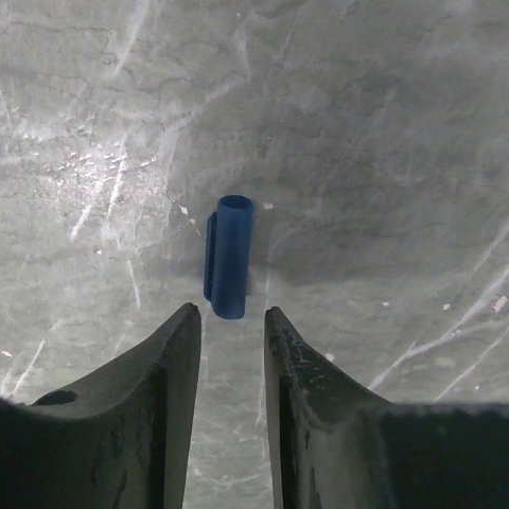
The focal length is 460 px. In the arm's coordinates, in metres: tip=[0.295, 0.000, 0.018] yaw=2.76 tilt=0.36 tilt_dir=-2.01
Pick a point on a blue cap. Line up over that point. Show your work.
Blue cap: pixel (229, 257)
Going straight down, the gripper lands at: (232, 297)
Offset right in the picture ≈ 0.000 m
Offset up in the picture ≈ 0.016 m
Picture right, in the arm's axes = (cos(yaw), sin(yaw)) = (cos(2.76), sin(2.76)) = (-0.928, 0.372)
Picture up, in the arm's axes = (-sin(yaw), cos(yaw)) = (-0.372, -0.928)
Move = offset right × picture right + offset up × picture up = 0.000 × (-0.928, 0.372) + 0.016 × (-0.372, -0.928) = (-0.006, -0.015) m
New position = tip + move = (0.295, 0.000) + (-0.006, -0.015) = (0.289, -0.015) m
Length of the move = √((-0.006)² + (-0.015)²) = 0.016 m
Already lined up (within 0.02 m)? 0.016 < 0.02, so yes
